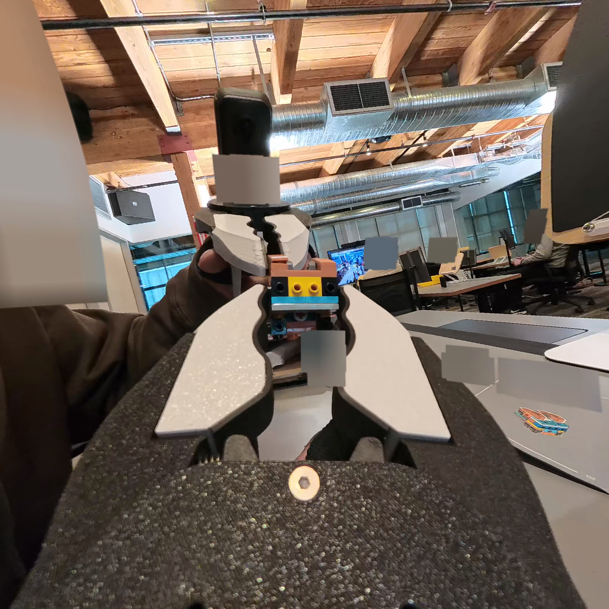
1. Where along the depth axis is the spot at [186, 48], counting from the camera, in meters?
2.374
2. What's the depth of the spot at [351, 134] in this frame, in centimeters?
287.0
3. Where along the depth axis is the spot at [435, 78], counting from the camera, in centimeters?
347.6
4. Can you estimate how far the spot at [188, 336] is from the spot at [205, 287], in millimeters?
192
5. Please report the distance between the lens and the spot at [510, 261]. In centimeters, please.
372.3
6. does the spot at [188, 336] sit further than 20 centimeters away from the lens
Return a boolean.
false
